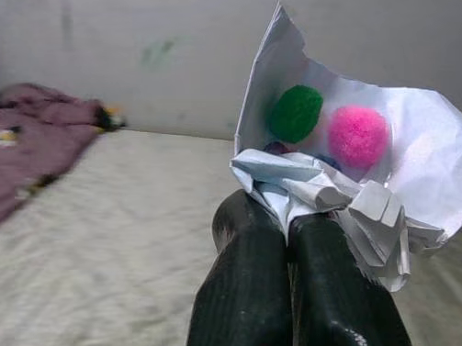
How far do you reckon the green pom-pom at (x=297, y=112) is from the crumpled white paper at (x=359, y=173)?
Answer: 1.2 inches
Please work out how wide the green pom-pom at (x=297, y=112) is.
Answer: 0.6 inches
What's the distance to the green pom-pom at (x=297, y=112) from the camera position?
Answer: 5.0 inches
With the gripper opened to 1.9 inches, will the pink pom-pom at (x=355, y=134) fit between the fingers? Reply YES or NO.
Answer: YES
